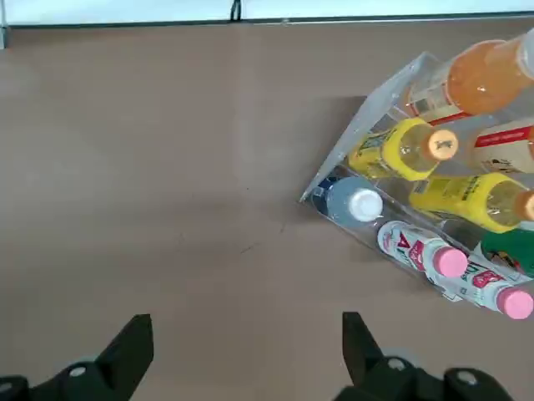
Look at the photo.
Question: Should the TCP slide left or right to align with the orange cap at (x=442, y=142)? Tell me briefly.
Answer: For the orange cap at (x=442, y=142), it's right.

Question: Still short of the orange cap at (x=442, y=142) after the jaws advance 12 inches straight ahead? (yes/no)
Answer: no

